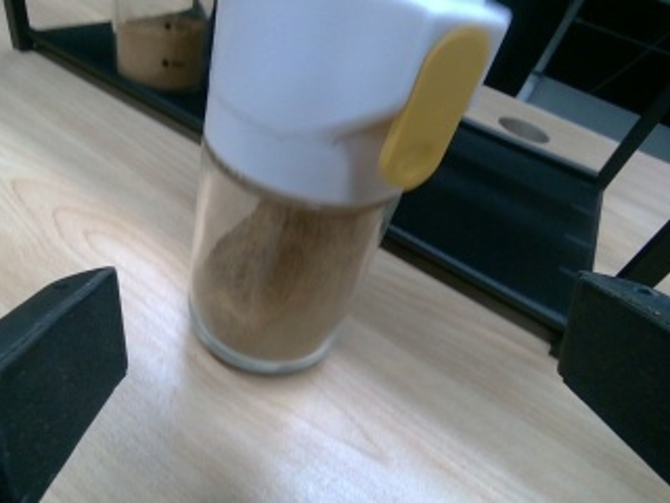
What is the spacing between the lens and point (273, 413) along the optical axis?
4.59 inches

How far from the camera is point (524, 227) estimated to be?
0.208 m

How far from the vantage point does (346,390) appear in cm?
12.8

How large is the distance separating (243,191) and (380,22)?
0.039 metres

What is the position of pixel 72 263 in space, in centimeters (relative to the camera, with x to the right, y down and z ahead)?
(-8.2, 0.4, 13.5)

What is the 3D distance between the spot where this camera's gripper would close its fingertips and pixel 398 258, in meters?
0.073

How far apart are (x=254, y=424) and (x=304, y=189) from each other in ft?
0.211

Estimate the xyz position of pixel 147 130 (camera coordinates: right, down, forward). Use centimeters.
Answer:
(-8.7, -5.6, 20.6)

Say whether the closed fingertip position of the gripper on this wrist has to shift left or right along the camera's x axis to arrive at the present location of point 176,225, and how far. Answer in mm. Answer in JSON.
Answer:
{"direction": "left", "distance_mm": 58}

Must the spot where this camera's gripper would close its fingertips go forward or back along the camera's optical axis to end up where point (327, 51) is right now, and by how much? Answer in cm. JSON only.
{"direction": "back", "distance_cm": 4.6}

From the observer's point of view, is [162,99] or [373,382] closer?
[373,382]

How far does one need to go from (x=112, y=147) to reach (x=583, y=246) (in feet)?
0.688

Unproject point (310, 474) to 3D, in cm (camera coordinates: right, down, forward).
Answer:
(-0.6, 5.3, 10.7)

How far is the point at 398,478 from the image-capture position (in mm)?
113

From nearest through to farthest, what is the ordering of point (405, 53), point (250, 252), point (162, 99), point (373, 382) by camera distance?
point (405, 53)
point (250, 252)
point (373, 382)
point (162, 99)

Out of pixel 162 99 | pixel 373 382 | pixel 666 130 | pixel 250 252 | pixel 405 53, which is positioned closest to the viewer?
pixel 405 53

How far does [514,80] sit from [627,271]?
1652mm

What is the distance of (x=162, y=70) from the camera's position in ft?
0.736

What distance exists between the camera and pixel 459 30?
0.064 m

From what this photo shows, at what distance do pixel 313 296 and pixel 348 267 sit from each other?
0.011 meters

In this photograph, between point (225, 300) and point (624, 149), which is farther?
point (624, 149)

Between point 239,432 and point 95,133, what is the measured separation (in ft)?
0.499

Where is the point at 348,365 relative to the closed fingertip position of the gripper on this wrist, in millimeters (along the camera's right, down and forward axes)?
(3, 27, 22)

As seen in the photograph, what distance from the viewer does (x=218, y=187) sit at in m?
0.091

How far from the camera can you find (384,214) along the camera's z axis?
9.6 cm

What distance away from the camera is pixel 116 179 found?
17.3cm

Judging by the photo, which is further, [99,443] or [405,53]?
[99,443]
